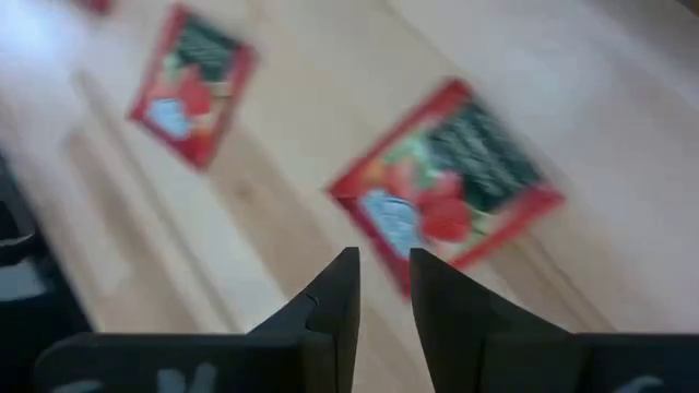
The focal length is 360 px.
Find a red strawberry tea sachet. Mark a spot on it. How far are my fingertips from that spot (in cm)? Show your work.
Where the fingertips would meet: at (385, 259), depth: about 10.9 cm
Red strawberry tea sachet: at (445, 190), depth: about 15.1 cm
Ahead = object depth - fingertip depth = 15.1 - 10.9 = 4.2 cm
Right of the fingertips: about 2.9 cm
Down from the fingertips: about -2.2 cm
Total distance = sqrt(ahead^2 + right^2 + down^2) = sqrt(4.2^2 + 2.9^2 + (-2.2)^2) = 5.6 cm
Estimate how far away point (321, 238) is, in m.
0.175
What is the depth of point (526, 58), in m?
0.140
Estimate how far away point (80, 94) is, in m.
0.242
